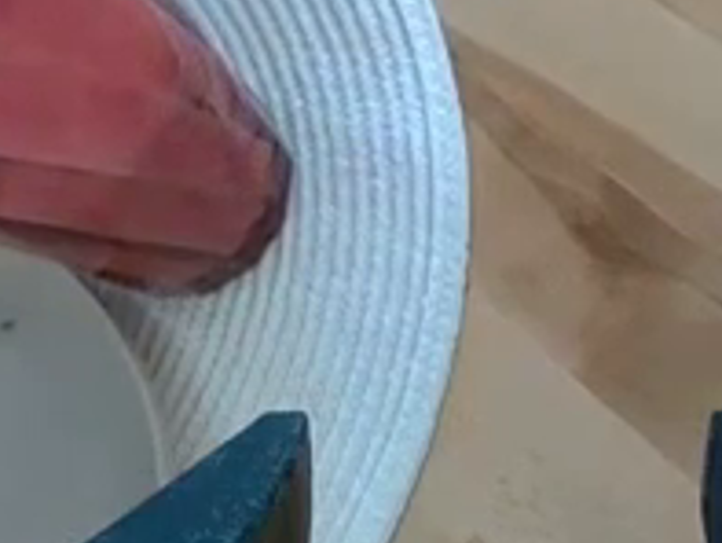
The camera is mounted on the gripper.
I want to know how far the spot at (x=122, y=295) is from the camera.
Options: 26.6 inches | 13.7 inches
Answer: 13.7 inches
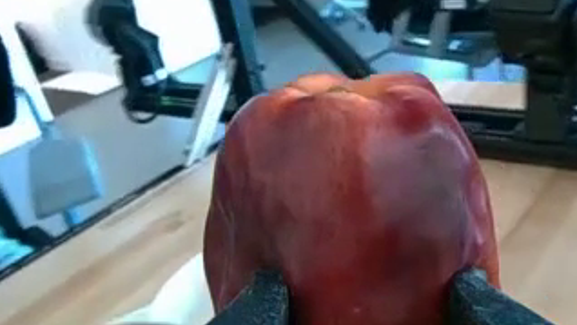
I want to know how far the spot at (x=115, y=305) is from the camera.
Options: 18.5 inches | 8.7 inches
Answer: 18.5 inches
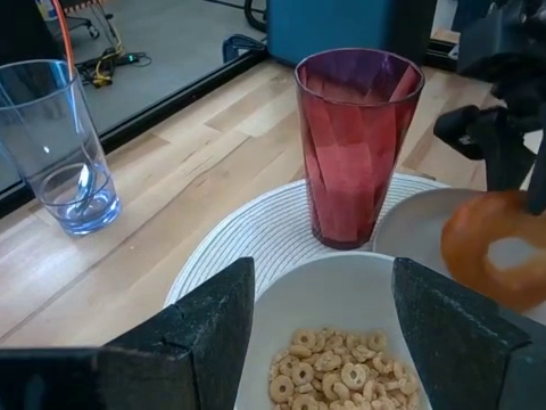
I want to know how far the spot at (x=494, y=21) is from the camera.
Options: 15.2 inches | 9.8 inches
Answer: 9.8 inches
